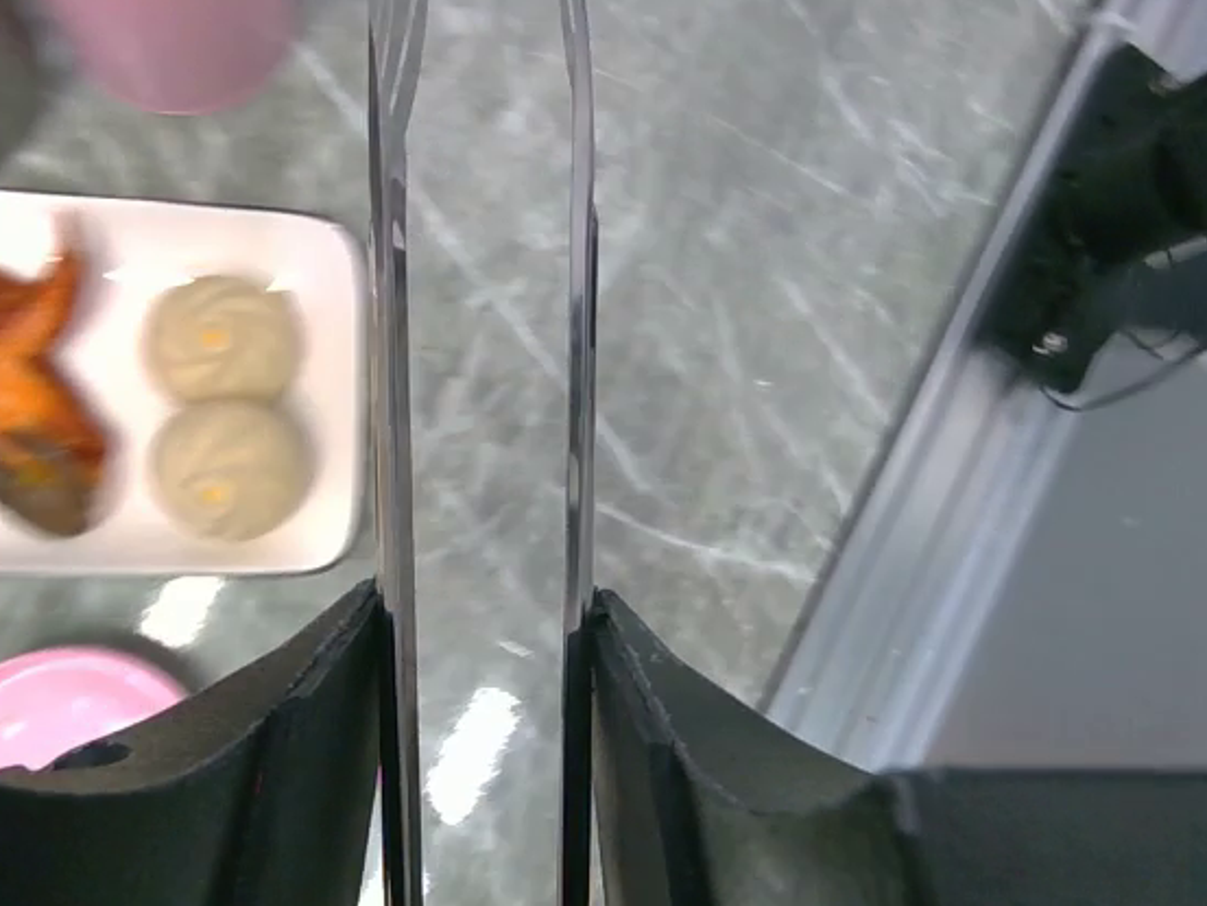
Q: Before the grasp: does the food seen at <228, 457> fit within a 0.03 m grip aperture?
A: no
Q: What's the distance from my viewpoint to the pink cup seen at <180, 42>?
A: 0.330 m
